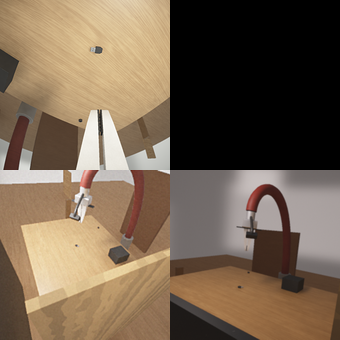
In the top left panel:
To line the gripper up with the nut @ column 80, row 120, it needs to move 2.1 inches to the left.
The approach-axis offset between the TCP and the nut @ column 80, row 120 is 7.7 inches.
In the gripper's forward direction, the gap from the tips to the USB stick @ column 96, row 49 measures 7.8 inches.
